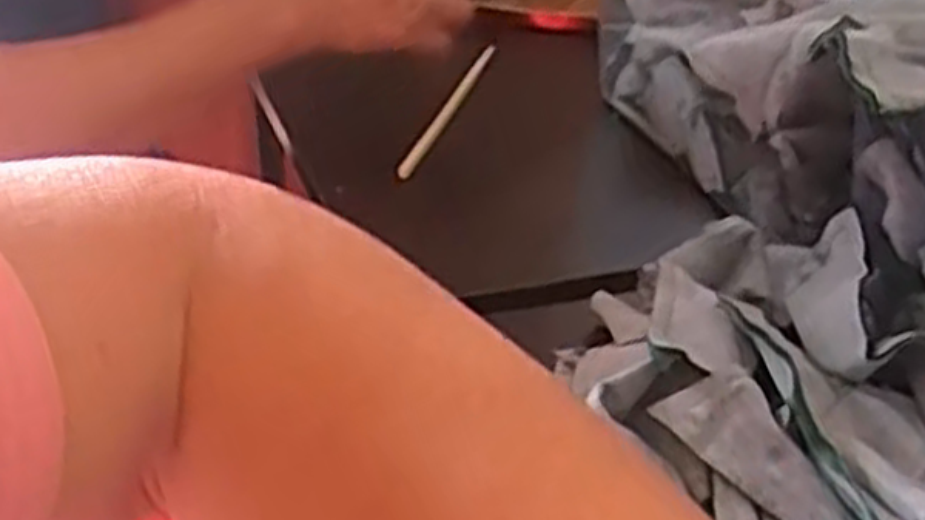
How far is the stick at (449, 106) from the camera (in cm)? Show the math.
Opposite edges: (494, 46), (398, 181)
True size ≈ 11.7 cm
Apparent size = √((494 − 398)² + (181 − 46)²) = 166 px
Focal length ≈ 1140 px
Depth = focal length × true size ÷ apparent size = 1140 × 11.7 ÷ 166 = 80.3 cm
